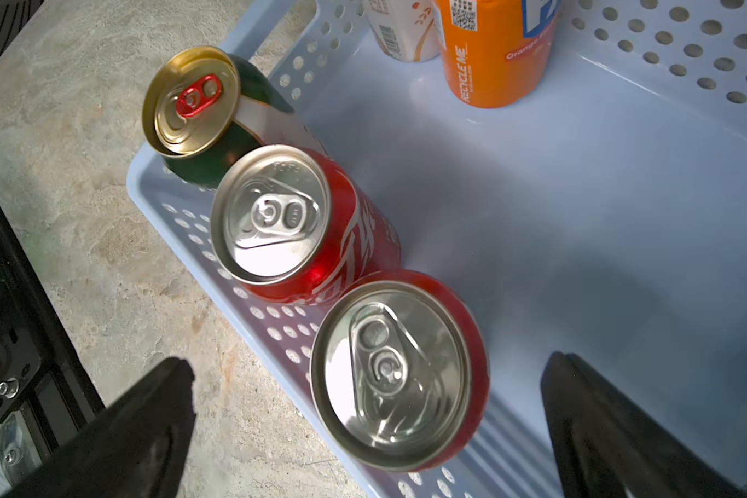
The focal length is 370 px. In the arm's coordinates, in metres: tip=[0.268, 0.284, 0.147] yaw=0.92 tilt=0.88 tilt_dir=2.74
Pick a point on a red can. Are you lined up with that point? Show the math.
Red can: at (397, 374)
Spot straight below the gripper: (387, 421)
Offset right in the image ≈ 0.004 m
Offset up in the image ≈ 0.013 m
Image right, in the arm's axes = (cos(yaw), sin(yaw)) = (cos(0.92), sin(0.92)) = (0.606, 0.796)
Image up, in the arm's axes = (-sin(yaw), cos(yaw)) = (-0.796, 0.606)
Move = offset right × image right + offset up × image up = 0.004 × (0.606, 0.796) + 0.013 × (-0.796, 0.606) = (-0.008, 0.011) m
New position = tip + move = (0.268, 0.284) + (-0.008, 0.011) = (0.260, 0.295) m
Length of the move = √((-0.008)² + 0.011²) = 0.014 m
Lined up (within 0.02 m)? 0.014 < 0.02, so yes
